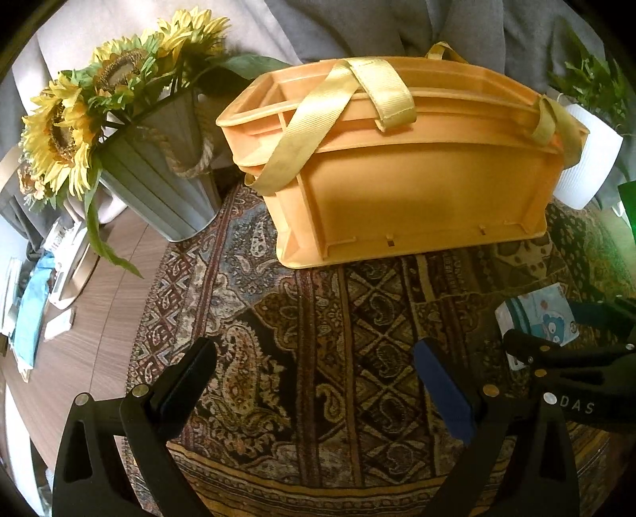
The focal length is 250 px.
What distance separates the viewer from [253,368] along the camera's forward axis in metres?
0.18

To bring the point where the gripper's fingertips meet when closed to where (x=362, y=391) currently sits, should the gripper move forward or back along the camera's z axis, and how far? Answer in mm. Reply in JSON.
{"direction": "forward", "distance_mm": 23}

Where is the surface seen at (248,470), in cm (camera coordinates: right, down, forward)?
(-4.9, 14.7, 12.9)

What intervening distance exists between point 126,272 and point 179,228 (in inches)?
4.83

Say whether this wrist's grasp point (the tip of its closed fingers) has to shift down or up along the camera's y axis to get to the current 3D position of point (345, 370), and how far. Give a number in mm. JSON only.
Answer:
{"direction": "down", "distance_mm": 37}

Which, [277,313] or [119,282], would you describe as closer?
[277,313]

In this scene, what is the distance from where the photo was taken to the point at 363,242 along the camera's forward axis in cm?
20.5

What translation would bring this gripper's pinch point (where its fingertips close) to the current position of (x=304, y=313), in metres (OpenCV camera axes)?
(-0.009, 0.001, 0.065)

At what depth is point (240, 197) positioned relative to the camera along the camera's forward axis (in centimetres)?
30.2

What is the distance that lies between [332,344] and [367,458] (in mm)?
90

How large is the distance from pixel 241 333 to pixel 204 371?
0.11 m

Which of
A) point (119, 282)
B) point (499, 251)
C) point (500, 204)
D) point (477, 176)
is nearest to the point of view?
point (477, 176)

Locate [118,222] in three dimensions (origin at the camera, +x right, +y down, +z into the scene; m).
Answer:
(-0.411, -0.100, 0.379)

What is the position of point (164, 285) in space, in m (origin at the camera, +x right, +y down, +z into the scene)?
(-0.174, 0.018, 0.244)

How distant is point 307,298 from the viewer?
203mm

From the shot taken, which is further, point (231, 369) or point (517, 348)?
point (231, 369)

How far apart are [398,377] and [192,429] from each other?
0.556ft

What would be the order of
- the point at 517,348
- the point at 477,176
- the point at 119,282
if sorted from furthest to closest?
the point at 119,282, the point at 477,176, the point at 517,348

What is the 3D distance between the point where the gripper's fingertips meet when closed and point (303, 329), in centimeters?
6.0

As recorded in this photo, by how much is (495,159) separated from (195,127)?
0.27 m

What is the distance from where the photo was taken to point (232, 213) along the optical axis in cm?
28.6

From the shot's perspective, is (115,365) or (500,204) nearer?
(500,204)

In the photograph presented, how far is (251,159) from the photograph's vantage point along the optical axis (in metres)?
0.12

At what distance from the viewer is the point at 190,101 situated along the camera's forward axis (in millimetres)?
181

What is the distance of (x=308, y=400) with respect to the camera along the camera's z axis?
0.512ft

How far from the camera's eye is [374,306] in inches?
7.40

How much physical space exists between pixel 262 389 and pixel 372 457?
9.5 cm
